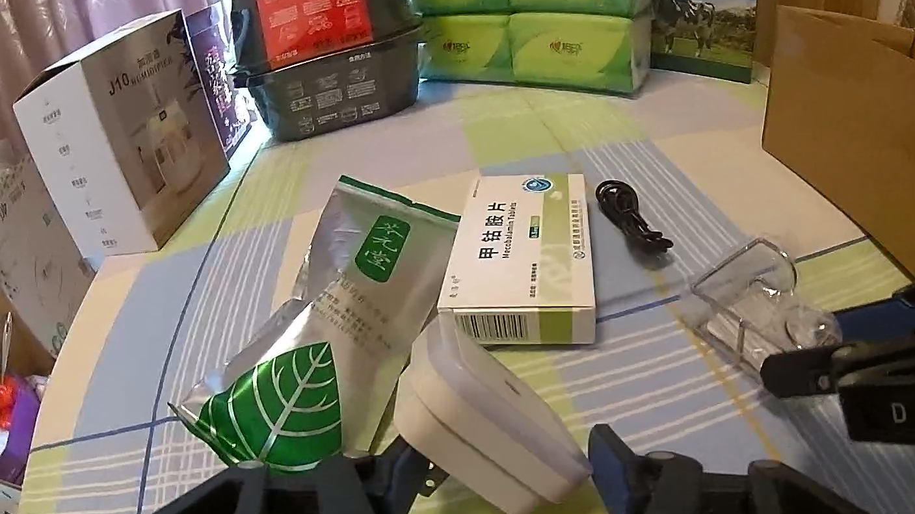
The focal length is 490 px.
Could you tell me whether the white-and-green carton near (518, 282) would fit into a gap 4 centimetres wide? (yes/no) No.
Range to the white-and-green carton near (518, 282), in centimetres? 22.7
